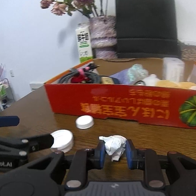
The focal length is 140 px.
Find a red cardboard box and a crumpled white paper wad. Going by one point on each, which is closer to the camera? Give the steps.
Red cardboard box: pixel (134, 104), depth ≈ 21.6 cm
Crumpled white paper wad: pixel (114, 146), depth ≈ 13.1 cm
Compare the depths: 13.1 < 21.6
Answer: crumpled white paper wad
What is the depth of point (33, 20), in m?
0.78
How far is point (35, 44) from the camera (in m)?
0.89
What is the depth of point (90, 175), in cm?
15.7
